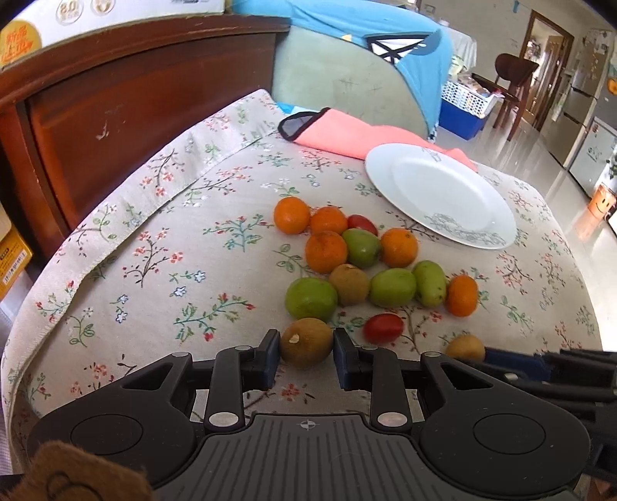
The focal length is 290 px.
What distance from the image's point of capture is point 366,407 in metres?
0.153

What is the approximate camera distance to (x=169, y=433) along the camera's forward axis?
51 mm

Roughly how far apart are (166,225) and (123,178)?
0.083 m

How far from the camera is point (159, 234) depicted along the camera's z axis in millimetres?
224

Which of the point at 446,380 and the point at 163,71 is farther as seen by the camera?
the point at 163,71

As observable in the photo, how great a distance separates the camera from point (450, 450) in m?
0.046

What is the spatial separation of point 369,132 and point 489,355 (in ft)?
1.054

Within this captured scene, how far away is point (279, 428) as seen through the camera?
5.8cm

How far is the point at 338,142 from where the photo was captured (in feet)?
1.122

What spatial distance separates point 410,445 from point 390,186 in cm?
28.1

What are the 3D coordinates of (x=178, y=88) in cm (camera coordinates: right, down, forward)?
(-14.7, -20.2, 25.5)

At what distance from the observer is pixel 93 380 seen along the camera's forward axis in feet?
0.433

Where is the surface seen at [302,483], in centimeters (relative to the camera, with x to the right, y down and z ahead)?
(-0.1, 4.0, 4.2)

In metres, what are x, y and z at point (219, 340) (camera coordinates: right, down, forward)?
(-0.056, 0.046, 0.169)

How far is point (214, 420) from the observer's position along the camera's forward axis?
60 mm

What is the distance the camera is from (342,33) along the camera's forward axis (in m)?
0.374

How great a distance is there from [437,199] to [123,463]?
0.346 metres

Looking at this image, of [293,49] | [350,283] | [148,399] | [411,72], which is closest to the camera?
[148,399]

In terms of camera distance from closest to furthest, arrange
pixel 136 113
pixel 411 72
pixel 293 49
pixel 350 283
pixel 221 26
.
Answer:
pixel 350 283
pixel 136 113
pixel 221 26
pixel 411 72
pixel 293 49

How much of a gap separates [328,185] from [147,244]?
188 mm

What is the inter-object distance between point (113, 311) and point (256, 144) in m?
0.280

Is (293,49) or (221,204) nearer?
(221,204)

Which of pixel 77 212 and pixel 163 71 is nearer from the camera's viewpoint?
pixel 77 212
